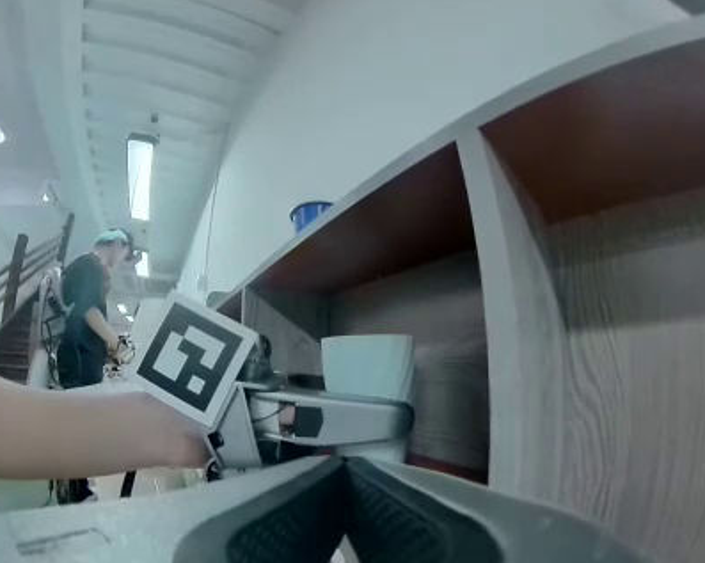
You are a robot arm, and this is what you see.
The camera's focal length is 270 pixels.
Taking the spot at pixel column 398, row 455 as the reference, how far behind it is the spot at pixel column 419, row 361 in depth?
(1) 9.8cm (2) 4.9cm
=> 1
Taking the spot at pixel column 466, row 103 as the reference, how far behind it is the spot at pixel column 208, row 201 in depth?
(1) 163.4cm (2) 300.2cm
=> 1
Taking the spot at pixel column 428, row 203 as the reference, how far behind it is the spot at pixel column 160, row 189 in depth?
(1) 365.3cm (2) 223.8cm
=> 2
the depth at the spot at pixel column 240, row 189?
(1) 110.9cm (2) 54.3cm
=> 1
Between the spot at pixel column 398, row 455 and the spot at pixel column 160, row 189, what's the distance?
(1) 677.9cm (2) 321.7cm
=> 2
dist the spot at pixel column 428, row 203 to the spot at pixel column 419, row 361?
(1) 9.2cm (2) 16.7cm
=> 2
